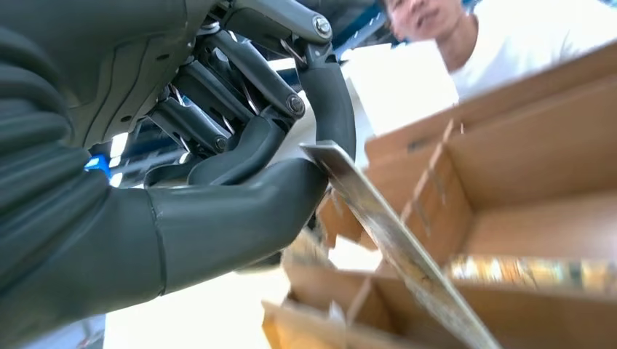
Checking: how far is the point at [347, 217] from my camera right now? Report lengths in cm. 24.8 cm
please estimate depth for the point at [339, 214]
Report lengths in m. 0.246 m
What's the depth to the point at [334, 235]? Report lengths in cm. 23.7 cm
